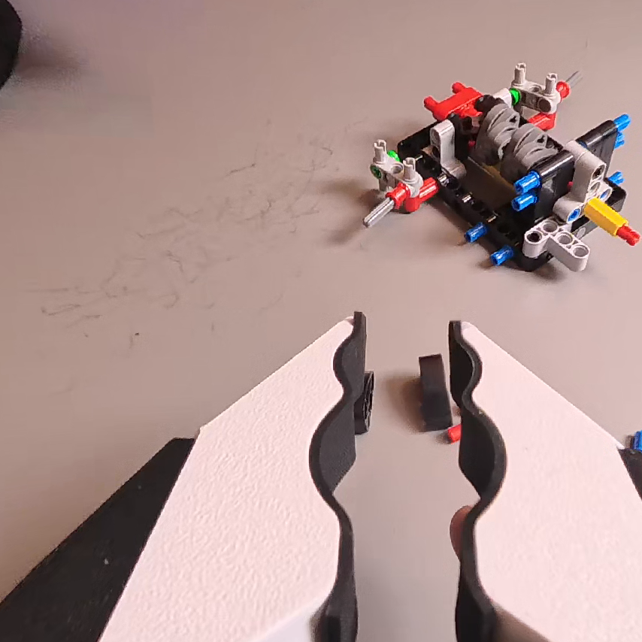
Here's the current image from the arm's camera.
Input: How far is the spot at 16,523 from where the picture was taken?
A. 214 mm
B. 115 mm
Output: A
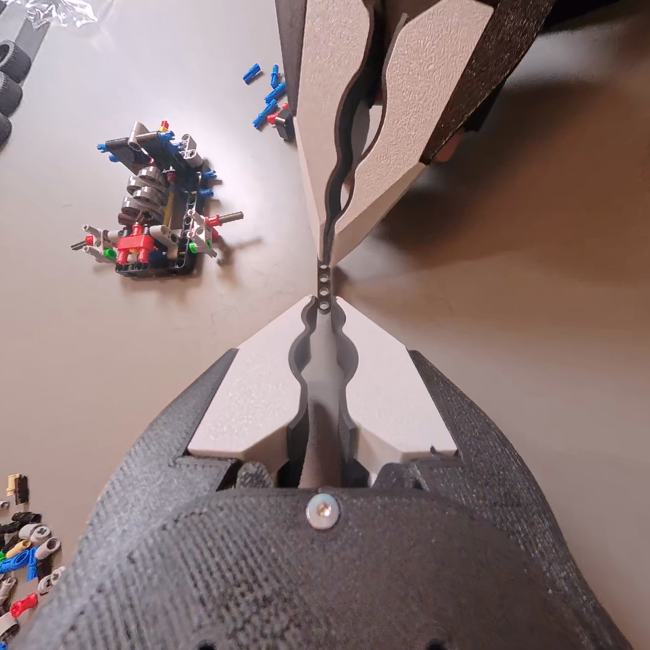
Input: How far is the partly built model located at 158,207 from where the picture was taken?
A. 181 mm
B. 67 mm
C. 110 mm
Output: A
